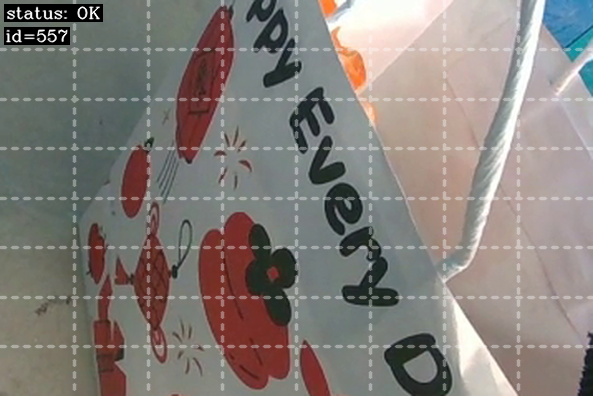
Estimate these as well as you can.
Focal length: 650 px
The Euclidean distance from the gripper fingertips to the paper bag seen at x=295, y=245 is 0.10 m.
